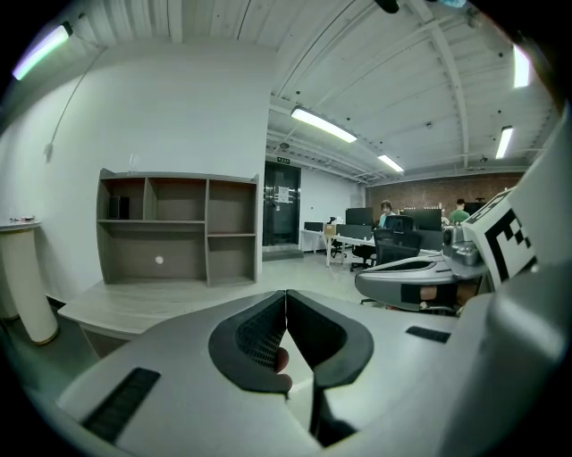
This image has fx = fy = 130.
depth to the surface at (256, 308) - 8 cm.
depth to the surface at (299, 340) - 9 cm.
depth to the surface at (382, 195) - 442 cm.
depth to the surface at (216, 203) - 70 cm.
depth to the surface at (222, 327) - 6 cm.
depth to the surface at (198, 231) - 66 cm.
